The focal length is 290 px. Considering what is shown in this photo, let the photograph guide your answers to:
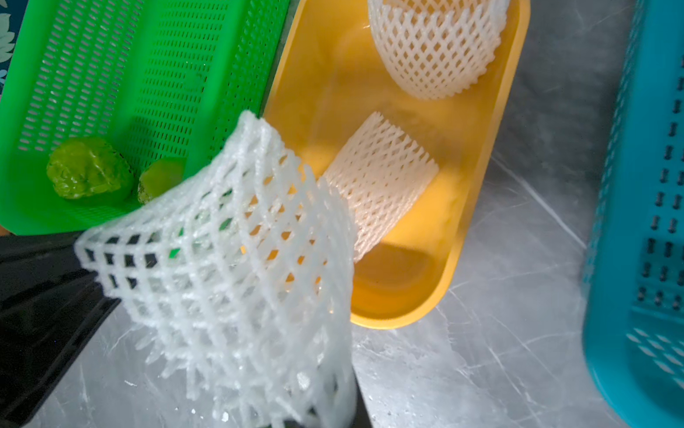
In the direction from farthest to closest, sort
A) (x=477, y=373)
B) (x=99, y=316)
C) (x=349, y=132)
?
(x=349, y=132) > (x=477, y=373) > (x=99, y=316)

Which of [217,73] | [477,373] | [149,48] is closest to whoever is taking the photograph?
[217,73]

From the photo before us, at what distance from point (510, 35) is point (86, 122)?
0.429 meters

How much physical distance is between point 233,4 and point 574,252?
0.295m

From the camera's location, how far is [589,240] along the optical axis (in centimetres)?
22.0

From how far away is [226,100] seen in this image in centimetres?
22.1

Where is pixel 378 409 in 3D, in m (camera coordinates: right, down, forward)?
(0.030, 0.150, 0.246)

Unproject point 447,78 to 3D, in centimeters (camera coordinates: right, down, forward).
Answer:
(7.5, -9.1, 21.6)

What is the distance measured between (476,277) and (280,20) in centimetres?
28.9

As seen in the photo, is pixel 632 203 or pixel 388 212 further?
pixel 388 212

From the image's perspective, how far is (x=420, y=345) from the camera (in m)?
0.242

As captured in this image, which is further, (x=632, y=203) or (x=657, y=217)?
(x=657, y=217)

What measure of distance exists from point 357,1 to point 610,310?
0.263 m

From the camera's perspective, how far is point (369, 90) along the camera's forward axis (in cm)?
27.3

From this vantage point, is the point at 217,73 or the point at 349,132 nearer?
the point at 217,73

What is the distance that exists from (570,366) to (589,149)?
0.147 m

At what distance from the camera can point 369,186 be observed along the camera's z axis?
0.756ft

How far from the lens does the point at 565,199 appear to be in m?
0.227

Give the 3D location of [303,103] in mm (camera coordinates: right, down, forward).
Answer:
(-35, -92, 260)

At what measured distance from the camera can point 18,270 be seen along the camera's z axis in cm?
9.0

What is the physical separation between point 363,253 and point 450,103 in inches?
5.41

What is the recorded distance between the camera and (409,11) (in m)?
0.177

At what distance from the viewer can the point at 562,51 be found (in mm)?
239
